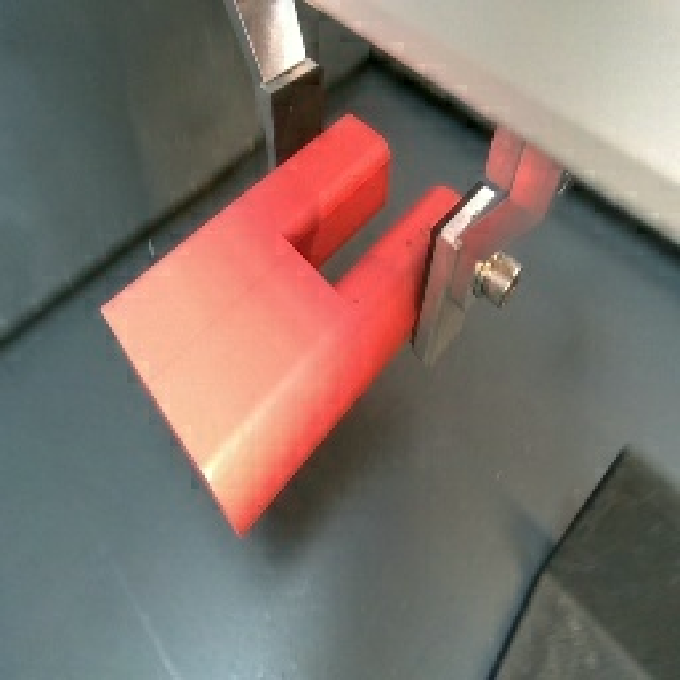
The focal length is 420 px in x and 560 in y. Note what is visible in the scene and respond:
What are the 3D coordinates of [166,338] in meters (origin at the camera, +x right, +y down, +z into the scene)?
(-0.047, -0.001, 0.116)

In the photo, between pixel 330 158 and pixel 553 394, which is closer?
pixel 330 158

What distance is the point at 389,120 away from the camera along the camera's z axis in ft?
0.855

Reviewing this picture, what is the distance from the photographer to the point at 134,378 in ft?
0.591

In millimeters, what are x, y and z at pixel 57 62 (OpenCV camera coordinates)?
(-124, -94, 185)

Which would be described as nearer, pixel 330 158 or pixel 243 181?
pixel 330 158

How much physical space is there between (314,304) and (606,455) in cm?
12.9

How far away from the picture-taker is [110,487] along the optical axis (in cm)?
15.9

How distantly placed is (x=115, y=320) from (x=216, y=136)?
0.433 ft

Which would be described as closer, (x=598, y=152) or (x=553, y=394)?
(x=598, y=152)

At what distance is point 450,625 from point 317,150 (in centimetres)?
13.5

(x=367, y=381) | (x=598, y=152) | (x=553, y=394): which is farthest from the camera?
(x=553, y=394)

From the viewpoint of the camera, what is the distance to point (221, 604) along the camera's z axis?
142 millimetres

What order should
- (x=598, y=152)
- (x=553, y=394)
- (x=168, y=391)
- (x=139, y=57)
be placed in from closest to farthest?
(x=598, y=152)
(x=168, y=391)
(x=553, y=394)
(x=139, y=57)

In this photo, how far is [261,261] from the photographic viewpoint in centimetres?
13.1

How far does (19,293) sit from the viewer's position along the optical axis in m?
0.183

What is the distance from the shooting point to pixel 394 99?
0.270 m

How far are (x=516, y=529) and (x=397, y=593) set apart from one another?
0.159 ft

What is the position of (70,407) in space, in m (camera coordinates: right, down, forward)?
(-0.110, 0.021, 0.174)

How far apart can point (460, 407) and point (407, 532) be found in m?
0.047

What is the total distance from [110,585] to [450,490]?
0.126m

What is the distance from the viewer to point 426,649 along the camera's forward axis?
0.446 ft

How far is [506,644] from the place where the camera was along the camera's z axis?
135 mm
